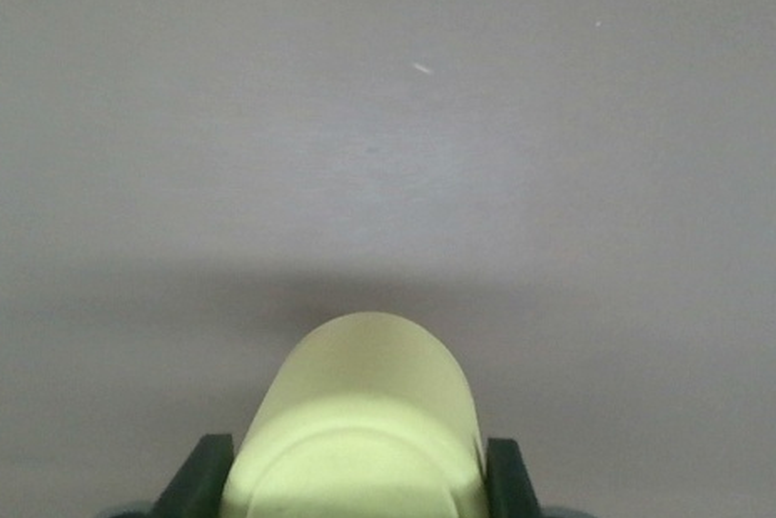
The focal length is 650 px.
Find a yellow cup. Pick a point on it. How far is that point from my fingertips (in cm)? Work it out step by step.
Where the fingertips would meet: pixel (363, 468), depth: about 16.4 cm
Yellow cup: pixel (356, 505), depth: about 13.2 cm
Forward = object depth - fingertip depth = 13.2 - 16.4 = -3.2 cm
Right of the fingertips: about 0.1 cm
Down from the fingertips: about -0.4 cm
Total distance = sqrt(forward^2 + right^2 + down^2) = sqrt((-3.2)^2 + 0.1^2 + (-0.4)^2) = 3.2 cm
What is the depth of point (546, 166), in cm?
32.8
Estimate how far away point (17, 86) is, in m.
0.31
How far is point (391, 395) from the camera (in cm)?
14.0
